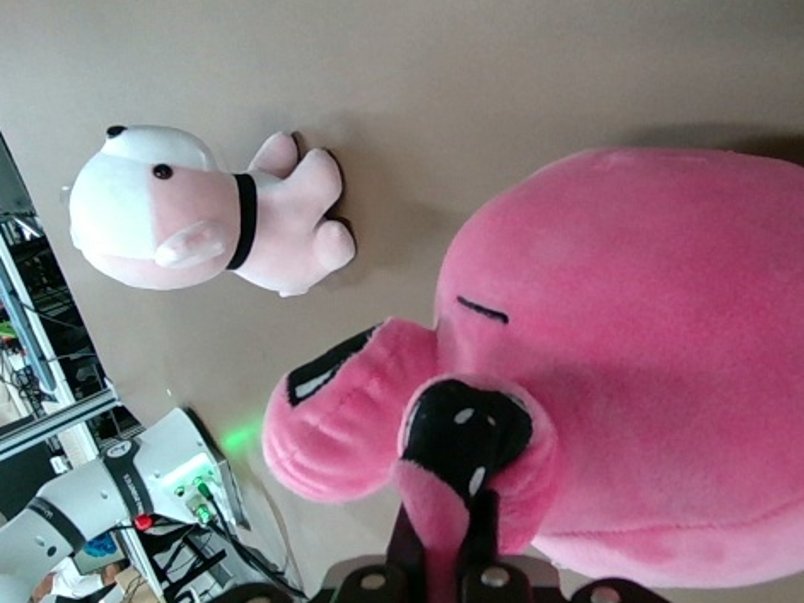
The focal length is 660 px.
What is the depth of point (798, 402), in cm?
15.8
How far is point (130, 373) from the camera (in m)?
1.423
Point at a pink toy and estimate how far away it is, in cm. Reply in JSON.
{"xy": [700, 362], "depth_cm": 16.3}
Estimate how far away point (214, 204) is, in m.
0.441
